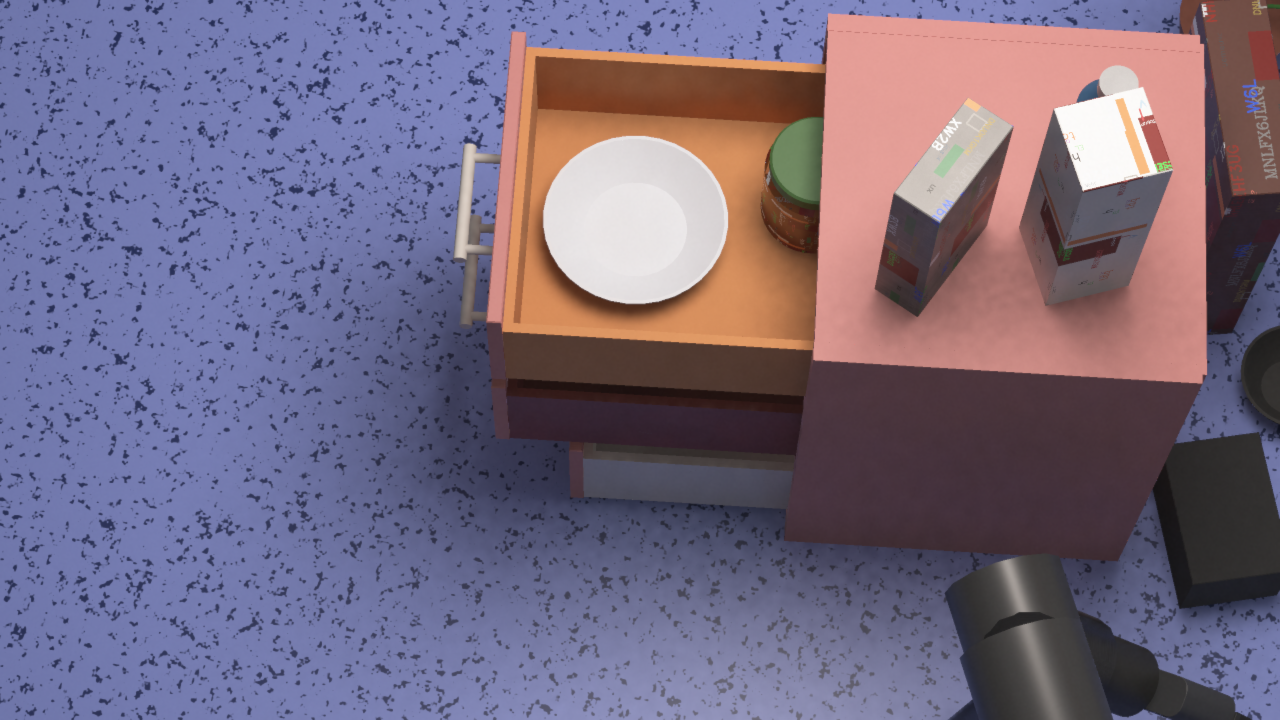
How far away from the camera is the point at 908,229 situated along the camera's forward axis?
231.4cm

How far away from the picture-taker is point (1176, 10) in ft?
9.945

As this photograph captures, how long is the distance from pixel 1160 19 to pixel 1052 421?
0.667 meters

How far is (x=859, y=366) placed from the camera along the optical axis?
2.426 m

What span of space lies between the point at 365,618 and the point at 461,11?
62.1 centimetres

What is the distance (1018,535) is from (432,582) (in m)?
0.527

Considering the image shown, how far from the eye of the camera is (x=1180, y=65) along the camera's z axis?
2.521m

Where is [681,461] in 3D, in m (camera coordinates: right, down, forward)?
(0.036, 0.089, 2.727)

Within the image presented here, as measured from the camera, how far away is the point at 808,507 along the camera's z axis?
2734mm

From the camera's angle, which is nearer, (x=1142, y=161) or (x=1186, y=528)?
(x=1142, y=161)

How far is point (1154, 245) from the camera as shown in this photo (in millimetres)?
2460

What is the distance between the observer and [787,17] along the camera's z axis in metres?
3.024

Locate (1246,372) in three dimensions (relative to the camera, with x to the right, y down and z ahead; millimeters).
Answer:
(558, 12, 2862)

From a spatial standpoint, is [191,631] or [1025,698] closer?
[1025,698]

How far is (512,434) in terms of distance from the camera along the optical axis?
2.682 metres

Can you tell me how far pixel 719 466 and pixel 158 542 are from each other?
518 mm

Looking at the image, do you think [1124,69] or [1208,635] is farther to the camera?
[1208,635]
